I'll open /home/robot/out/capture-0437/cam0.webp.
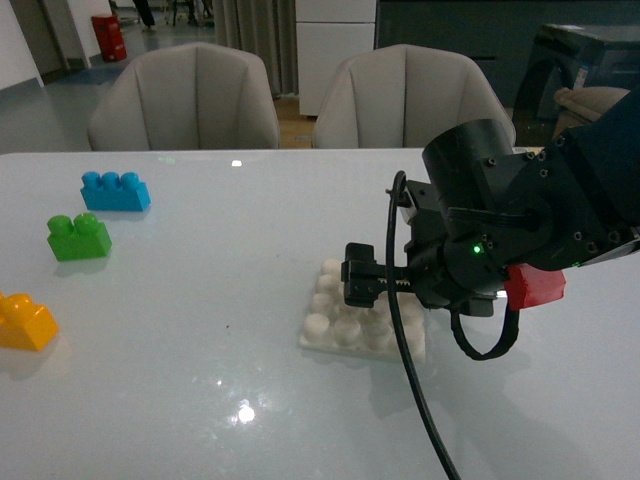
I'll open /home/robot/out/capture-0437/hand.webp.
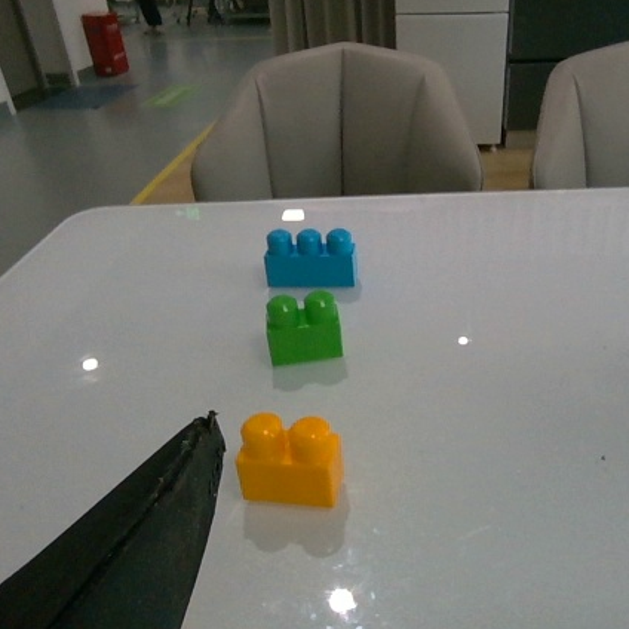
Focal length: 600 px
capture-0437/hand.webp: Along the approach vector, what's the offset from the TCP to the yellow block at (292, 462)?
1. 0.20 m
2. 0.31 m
1. 0.20 m
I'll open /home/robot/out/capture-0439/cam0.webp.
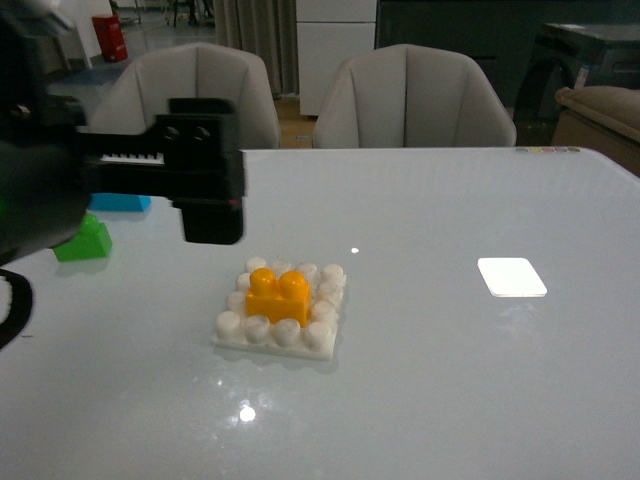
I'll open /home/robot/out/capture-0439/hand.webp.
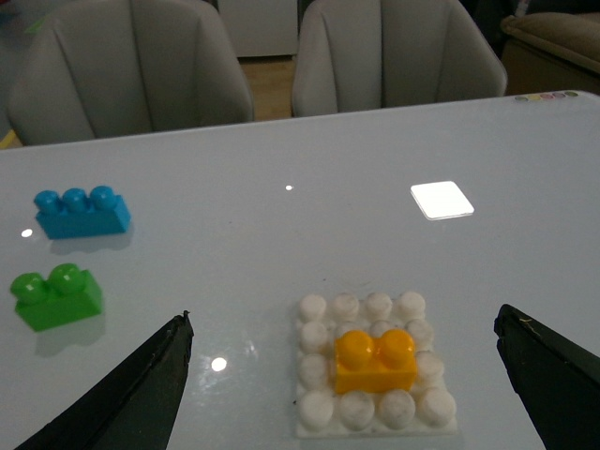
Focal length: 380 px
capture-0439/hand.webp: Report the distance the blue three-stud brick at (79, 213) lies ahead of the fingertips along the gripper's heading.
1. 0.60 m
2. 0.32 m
2. 0.32 m
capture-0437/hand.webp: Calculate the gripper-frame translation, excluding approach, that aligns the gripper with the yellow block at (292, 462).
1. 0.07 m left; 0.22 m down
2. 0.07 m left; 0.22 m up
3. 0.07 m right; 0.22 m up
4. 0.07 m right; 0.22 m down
1. 0.07 m left; 0.22 m down
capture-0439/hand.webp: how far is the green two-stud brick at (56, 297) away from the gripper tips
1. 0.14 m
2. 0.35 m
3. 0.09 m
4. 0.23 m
2. 0.35 m
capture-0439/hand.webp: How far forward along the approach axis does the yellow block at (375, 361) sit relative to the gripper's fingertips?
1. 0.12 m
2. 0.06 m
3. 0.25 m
1. 0.12 m
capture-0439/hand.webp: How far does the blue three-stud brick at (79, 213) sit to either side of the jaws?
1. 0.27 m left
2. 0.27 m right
1. 0.27 m left
